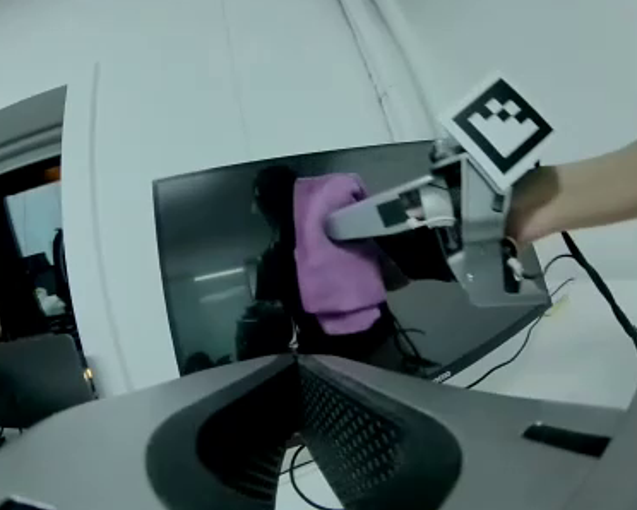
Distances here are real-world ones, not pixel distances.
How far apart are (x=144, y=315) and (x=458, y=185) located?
74.3 cm

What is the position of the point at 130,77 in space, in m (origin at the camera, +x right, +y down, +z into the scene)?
(-0.622, -0.579, 0.612)

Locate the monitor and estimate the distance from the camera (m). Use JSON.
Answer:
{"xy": [221, 260], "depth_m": 0.304}

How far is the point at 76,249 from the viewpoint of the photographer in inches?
21.23

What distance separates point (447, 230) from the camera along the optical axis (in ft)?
0.627

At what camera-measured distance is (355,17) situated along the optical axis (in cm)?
81.9

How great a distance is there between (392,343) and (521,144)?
0.271m

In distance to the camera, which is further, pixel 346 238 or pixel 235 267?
pixel 235 267

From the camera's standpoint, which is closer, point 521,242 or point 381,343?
point 521,242

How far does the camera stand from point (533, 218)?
16.8 centimetres

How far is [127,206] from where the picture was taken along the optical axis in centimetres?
60.6

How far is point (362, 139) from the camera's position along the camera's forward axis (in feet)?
2.751

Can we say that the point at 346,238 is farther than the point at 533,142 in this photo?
Yes

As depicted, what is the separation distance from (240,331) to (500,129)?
1.028ft

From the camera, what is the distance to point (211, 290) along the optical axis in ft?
0.965

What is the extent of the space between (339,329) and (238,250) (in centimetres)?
15.8

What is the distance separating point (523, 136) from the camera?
0.444 feet

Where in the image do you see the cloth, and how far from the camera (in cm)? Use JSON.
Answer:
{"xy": [338, 250], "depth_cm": 23.3}

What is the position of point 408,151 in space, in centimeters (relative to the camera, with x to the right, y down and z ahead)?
(15.5, -17.4, 40.7)
